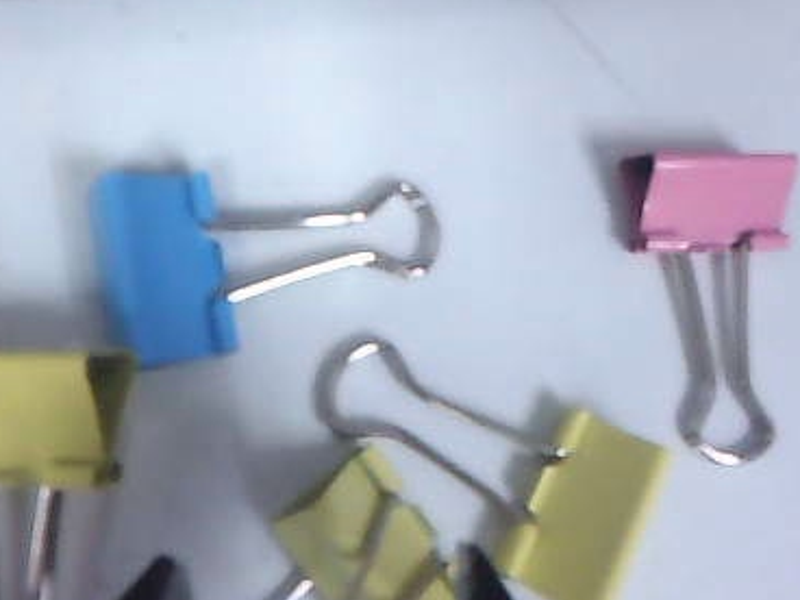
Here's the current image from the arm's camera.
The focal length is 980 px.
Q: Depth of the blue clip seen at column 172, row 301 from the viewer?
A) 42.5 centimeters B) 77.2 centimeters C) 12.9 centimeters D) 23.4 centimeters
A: C
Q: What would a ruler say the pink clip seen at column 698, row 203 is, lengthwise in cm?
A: 2.6 centimeters
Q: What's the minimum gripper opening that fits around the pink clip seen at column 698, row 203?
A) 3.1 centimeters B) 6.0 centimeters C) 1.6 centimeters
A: C
